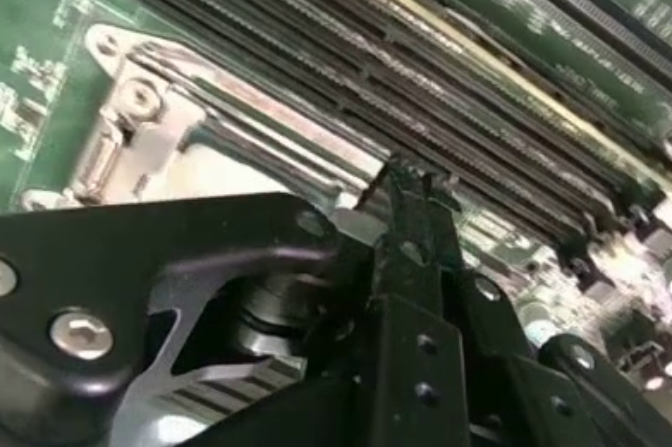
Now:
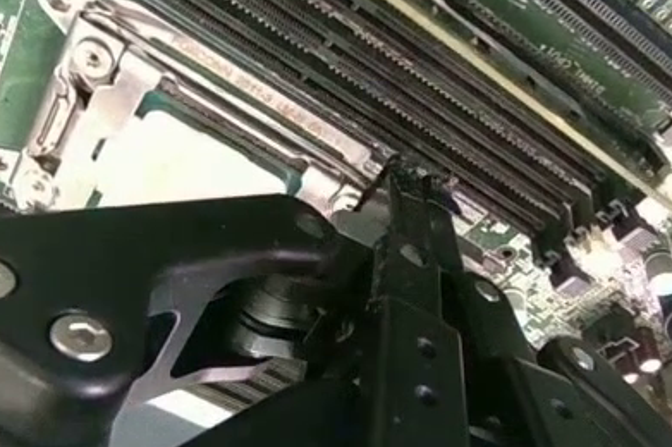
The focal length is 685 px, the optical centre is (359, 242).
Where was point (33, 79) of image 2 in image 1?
[78, 122]
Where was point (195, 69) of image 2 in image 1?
[234, 105]
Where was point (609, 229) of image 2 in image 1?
[630, 233]
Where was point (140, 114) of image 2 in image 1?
[181, 149]
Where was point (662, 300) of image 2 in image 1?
out of view
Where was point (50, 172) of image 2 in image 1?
hidden
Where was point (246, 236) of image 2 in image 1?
on the gripper
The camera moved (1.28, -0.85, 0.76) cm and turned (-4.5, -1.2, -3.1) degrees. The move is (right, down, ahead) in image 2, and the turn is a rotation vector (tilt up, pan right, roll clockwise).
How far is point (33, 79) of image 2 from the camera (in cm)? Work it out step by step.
Match in image 1: (78, 122)
Lens distortion: small
With the camera's turn undone = (78, 122) rotated by (4.5, 1.2, 3.1) degrees = (98, 52)
Shift in x = 98 − 33 = 65 px
Pixels from centre = 98 − 359 = -261 px
Depth = (focal length × move right − pixels from centre × move ahead) ÷ shift = (685 × 1.28 − (-261) × 0.76) ÷ 65 = (876.8 − (-198.36)) ÷ 65 = 1075.16 ÷ 65 = 16.5 cm
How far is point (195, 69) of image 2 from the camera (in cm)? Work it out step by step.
Match in image 1: (234, 105)
Lens distortion: small
With the camera's turn undone = (234, 105) rotated by (4.5, 1.2, 3.1) degrees = (256, 42)
Shift in x = 256 − 195 = 61 px
Pixels from centre = 256 − 359 = -103 px
Depth = (focal length × move right − pixels from centre × move ahead) ÷ shift = (685 × 1.28 − (-103) × 0.76) ÷ 61 = (876.8 − (-78.28)) ÷ 61 = 955.08 ÷ 61 = 15.7 cm
